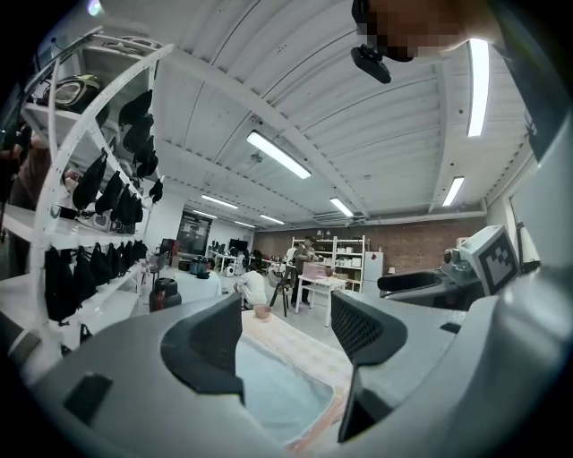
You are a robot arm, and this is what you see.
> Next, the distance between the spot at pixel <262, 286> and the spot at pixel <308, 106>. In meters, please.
Around 2.870 meters
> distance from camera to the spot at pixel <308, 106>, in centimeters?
Around 136.9 centimeters
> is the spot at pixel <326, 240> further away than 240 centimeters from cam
Yes
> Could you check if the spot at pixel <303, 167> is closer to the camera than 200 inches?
Yes
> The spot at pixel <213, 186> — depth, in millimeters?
Around 3881 millimeters
